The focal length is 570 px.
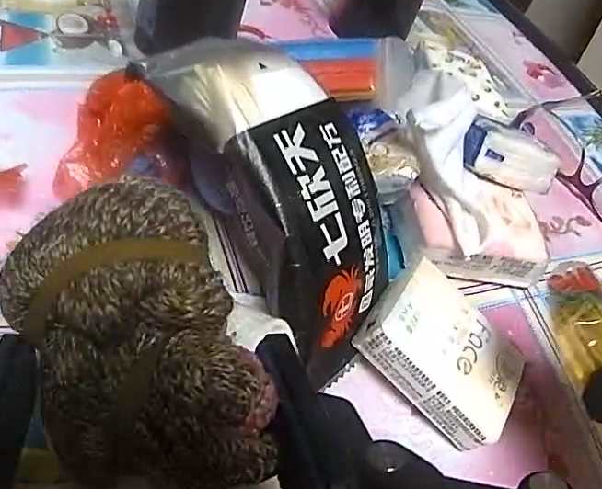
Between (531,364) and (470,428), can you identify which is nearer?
(470,428)

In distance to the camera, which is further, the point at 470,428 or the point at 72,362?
the point at 470,428

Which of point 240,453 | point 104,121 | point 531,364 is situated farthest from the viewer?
point 531,364

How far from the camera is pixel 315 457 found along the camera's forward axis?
0.086 m

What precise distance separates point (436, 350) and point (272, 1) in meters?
0.299

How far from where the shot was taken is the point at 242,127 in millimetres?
172

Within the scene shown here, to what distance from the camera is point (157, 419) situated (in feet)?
0.308

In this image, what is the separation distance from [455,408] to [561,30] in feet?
5.855

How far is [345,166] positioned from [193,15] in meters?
0.139

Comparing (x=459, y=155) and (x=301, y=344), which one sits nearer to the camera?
(x=301, y=344)

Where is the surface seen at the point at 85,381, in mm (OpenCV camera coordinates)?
(-38, 26, 95)

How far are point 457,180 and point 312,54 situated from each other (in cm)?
9.5

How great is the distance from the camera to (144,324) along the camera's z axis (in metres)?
0.099

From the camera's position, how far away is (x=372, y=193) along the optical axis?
0.671ft

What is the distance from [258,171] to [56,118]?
0.128 metres

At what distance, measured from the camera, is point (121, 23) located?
0.311m

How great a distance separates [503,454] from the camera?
21.1cm

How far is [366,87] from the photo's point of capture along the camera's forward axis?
0.253m

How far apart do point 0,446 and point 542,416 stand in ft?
0.731

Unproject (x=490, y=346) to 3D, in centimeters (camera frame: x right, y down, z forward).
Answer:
(7.7, 4.1, 21.5)

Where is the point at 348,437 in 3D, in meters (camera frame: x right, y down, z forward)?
(0.009, 0.032, 0.090)

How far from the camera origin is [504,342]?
8.70 inches

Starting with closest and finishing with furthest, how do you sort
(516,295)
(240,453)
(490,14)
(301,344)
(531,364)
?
(240,453), (301,344), (531,364), (516,295), (490,14)
